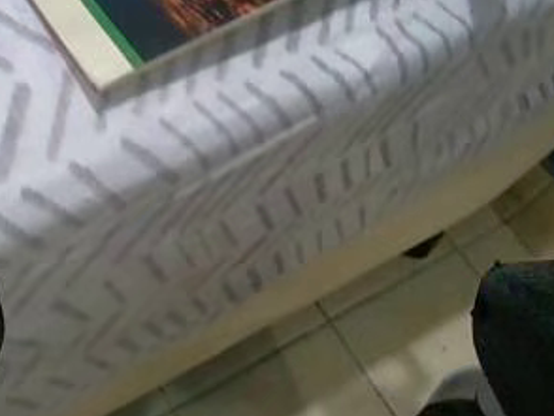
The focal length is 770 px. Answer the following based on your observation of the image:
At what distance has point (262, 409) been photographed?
0.722 meters

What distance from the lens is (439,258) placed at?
2.823ft

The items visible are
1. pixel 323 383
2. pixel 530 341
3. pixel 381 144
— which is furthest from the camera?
pixel 323 383

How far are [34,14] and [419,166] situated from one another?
0.826 ft

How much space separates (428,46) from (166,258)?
150 mm

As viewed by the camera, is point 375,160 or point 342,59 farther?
point 375,160

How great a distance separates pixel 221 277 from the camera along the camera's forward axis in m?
0.391

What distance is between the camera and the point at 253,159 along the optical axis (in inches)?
12.44

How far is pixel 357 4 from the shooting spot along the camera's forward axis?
1.069 ft

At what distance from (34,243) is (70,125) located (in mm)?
45

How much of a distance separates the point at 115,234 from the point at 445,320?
1.947 feet

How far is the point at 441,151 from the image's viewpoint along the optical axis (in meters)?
0.458

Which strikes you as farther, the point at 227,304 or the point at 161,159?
the point at 227,304

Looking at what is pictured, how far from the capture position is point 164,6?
0.288 metres

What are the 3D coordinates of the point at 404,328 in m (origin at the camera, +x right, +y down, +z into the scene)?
(0.131, 0.127, 0.805)

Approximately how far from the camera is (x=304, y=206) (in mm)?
384

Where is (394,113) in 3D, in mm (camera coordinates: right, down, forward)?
(55, -44, 369)

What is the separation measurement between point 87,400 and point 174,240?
0.534ft

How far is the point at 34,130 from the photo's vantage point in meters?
0.261

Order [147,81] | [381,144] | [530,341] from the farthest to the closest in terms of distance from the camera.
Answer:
1. [381,144]
2. [147,81]
3. [530,341]

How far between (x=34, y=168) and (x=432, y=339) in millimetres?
621

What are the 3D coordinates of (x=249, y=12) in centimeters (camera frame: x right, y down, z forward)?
(-1.1, -7.6, 30.0)

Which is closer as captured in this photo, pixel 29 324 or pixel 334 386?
pixel 29 324
